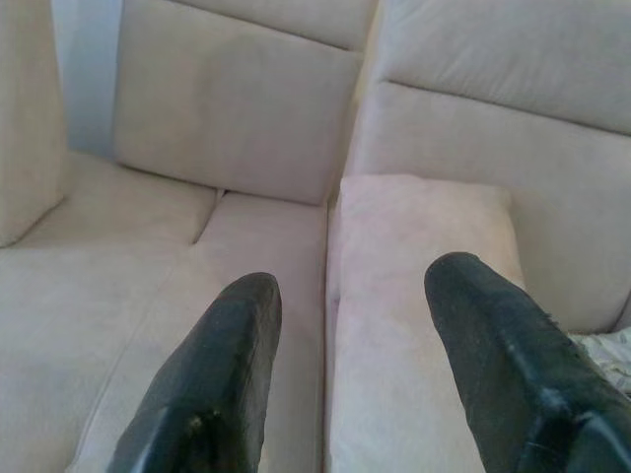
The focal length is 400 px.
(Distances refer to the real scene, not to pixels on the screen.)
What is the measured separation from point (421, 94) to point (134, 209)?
648mm

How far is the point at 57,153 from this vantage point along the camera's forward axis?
81.3 cm

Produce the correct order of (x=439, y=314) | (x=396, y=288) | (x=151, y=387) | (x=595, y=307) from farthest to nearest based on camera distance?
(x=595, y=307)
(x=396, y=288)
(x=439, y=314)
(x=151, y=387)

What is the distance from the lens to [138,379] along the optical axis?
0.550 m

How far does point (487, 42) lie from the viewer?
65.1 cm

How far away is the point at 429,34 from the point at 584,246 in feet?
1.628

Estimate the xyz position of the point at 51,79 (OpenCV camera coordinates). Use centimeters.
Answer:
(-50.5, -31.5, 76.3)

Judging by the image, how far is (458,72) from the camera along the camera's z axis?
0.671 metres

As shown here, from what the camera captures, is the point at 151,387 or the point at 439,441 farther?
the point at 439,441

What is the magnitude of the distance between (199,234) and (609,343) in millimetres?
848

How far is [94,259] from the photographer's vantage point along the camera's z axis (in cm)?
75.5

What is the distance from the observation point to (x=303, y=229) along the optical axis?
96.1 centimetres

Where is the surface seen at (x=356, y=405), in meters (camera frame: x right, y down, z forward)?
(0.045, 0.179, 0.445)

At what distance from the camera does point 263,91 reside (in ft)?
3.073

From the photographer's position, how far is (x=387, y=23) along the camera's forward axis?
65.6 centimetres

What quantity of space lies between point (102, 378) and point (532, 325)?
1.964ft

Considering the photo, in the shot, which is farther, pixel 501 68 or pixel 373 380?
pixel 501 68

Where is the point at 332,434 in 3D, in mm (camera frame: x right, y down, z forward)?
(19, 214, 452)

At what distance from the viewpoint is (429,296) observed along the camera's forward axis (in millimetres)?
109

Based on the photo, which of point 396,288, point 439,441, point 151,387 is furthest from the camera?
point 396,288

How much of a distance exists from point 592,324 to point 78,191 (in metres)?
1.125

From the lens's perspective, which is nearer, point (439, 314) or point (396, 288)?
point (439, 314)

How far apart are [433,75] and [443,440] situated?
1.831 ft
